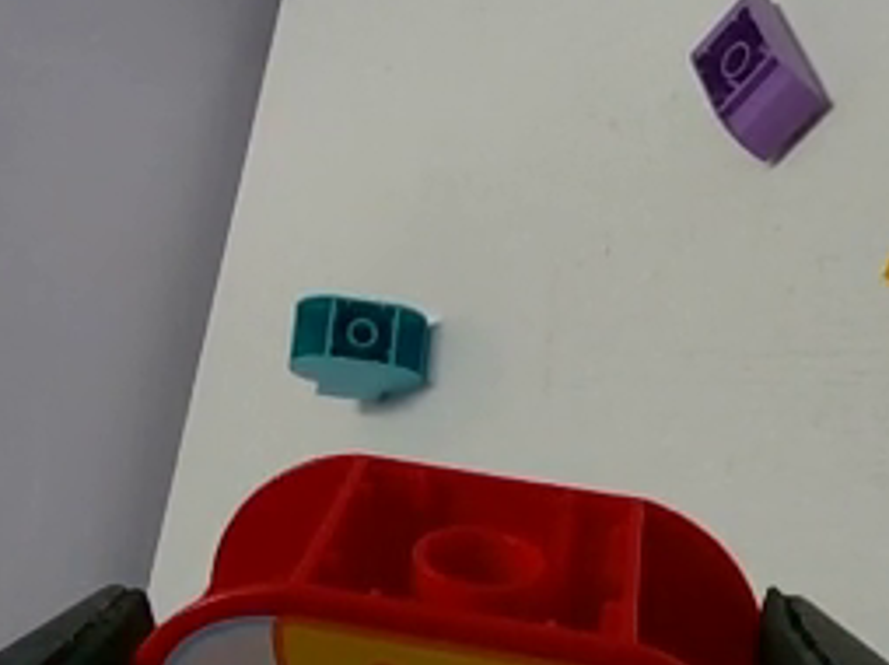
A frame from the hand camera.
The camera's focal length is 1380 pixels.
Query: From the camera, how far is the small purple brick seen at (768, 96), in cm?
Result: It's about 48.4 centimeters away.
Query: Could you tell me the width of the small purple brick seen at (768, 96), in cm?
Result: Something like 3.8 centimeters.
